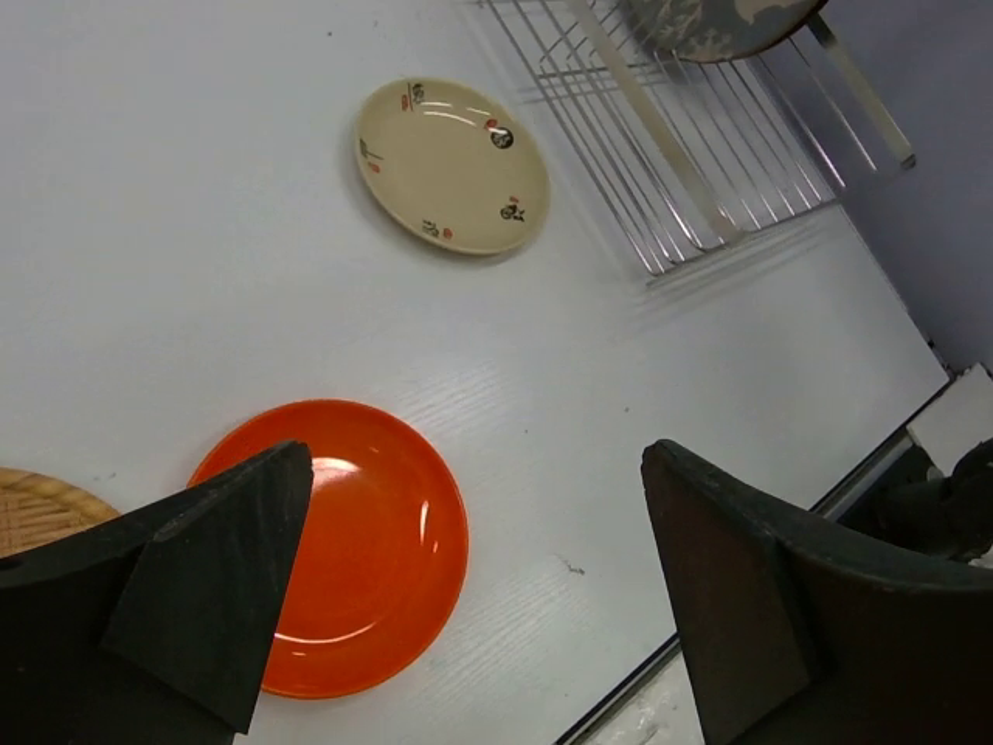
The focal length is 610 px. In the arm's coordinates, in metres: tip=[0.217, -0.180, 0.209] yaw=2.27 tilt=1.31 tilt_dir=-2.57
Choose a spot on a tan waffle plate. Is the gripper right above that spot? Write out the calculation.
Tan waffle plate: pixel (42, 508)
Going straight down, the gripper lands at: (328, 547)
Error right in the image ≈ -0.128 m
Error up in the image ≈ 0.010 m
Image right, in the arm's axes = (cos(yaw), sin(yaw)) = (cos(2.27), sin(2.27)) = (-0.644, 0.765)
Image up, in the arm's axes = (-sin(yaw), cos(yaw)) = (-0.765, -0.644)
Move = error right × image right + error up × image up = -0.128 × (-0.644, 0.765) + 0.010 × (-0.765, -0.644) = (0.075, -0.104) m
New position = tip + move = (0.217, -0.180) + (0.075, -0.104) = (0.292, -0.284) m
Length of the move = √(0.075² + (-0.104)²) = 0.128 m
Lined up (within 0.02 m)? 0.128 ≥ 0.02, so no
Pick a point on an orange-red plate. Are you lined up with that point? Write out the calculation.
Orange-red plate: pixel (384, 544)
Going straight down, the gripper lands at: (328, 547)
Error right in the image ≈ 0.030 m
Error up in the image ≈ 0.003 m
Image right, in the arm's axes = (cos(yaw), sin(yaw)) = (cos(2.27), sin(2.27)) = (-0.644, 0.765)
Image up, in the arm's axes = (-sin(yaw), cos(yaw)) = (-0.765, -0.644)
Move = error right × image right + error up × image up = 0.030 × (-0.644, 0.765) + 0.003 × (-0.765, -0.644) = (-0.022, 0.021) m
New position = tip + move = (0.217, -0.180) + (-0.022, 0.021) = (0.195, -0.159) m
Length of the move = √((-0.022)² + 0.021²) = 0.030 m
Lined up (within 0.02 m)? 0.030 ≥ 0.02, so no
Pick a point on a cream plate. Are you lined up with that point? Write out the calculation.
Cream plate: pixel (450, 163)
Going straight down, the gripper lands at: (328, 547)
Error right in the image ≈ 0.061 m
Error up in the image ≈ 0.279 m
Image right, in the arm's axes = (cos(yaw), sin(yaw)) = (cos(2.27), sin(2.27)) = (-0.644, 0.765)
Image up, in the arm's axes = (-sin(yaw), cos(yaw)) = (-0.765, -0.644)
Move = error right × image right + error up × image up = 0.061 × (-0.644, 0.765) + 0.279 × (-0.765, -0.644) = (-0.253, -0.133) m
New position = tip + move = (0.217, -0.180) + (-0.253, -0.133) = (-0.036, -0.313) m
Length of the move = √((-0.253)² + (-0.133)²) = 0.286 m
Lined up (within 0.02 m)? 0.286 ≥ 0.02, so no
